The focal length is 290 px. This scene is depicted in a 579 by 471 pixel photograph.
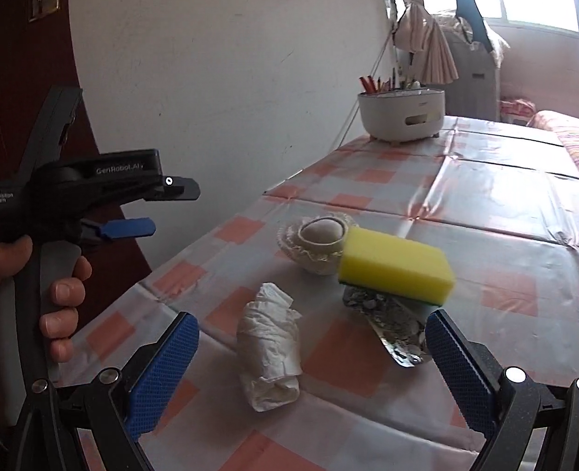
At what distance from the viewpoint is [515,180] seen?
358 millimetres

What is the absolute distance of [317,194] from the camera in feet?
1.459

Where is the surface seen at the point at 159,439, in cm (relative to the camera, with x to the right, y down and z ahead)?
(-9.9, 14.7, 15.4)

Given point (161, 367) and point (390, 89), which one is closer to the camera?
point (161, 367)

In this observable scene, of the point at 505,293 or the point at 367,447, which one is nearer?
the point at 367,447

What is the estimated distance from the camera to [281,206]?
433mm

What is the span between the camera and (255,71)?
66.3cm

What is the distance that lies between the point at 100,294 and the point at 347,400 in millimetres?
366

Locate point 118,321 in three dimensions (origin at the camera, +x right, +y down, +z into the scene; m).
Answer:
(-0.196, 0.096, 0.274)

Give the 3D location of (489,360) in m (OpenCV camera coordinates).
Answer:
(0.060, 0.039, 0.066)

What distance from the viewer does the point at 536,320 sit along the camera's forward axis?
0.529 feet

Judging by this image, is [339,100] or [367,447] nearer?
[367,447]

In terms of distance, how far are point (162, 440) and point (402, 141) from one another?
0.665 m

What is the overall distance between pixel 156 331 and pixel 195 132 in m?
0.469

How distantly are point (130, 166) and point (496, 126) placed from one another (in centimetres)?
89.5

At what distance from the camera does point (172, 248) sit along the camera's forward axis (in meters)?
0.605

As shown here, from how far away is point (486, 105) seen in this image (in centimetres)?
147.4

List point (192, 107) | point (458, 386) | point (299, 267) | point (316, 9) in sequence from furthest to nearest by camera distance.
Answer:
1. point (316, 9)
2. point (192, 107)
3. point (299, 267)
4. point (458, 386)

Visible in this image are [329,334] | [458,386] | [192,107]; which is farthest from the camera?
[192,107]

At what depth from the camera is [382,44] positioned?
1.148 metres

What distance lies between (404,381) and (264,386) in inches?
3.67

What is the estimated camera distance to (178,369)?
0.092 m

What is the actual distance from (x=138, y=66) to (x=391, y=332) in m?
0.609
